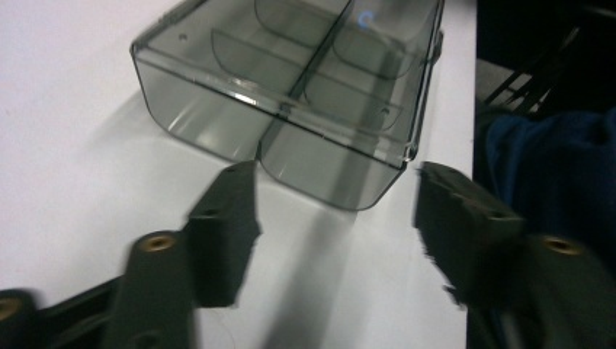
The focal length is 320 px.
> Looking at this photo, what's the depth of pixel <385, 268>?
~0.151 metres
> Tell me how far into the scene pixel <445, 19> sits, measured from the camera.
~0.316 metres
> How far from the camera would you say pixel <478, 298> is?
~0.076 metres
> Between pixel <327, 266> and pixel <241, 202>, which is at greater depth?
pixel <327, 266>
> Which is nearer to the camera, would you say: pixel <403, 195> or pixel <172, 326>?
pixel <172, 326>
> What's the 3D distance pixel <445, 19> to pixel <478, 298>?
~0.319 metres
